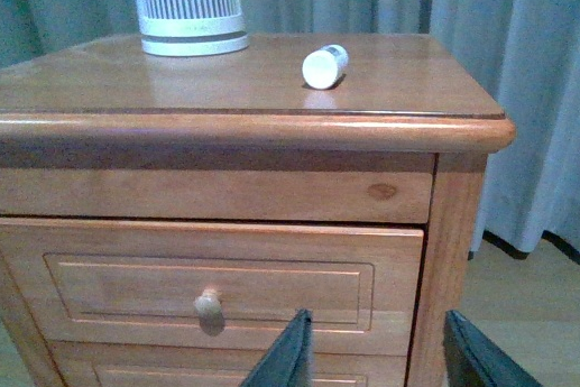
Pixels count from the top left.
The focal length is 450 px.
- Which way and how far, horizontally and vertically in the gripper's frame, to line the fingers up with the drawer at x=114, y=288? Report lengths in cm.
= left 21.7; down 18.7
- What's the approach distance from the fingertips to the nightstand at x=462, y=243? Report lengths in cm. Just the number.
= 23.9
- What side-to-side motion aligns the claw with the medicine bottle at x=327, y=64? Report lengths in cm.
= left 1.9
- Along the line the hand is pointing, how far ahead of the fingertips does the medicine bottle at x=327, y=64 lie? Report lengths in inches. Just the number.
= 11.8
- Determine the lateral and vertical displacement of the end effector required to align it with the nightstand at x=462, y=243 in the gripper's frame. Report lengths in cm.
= right 9.4; down 12.9
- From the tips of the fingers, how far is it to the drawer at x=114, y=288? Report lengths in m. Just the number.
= 0.382
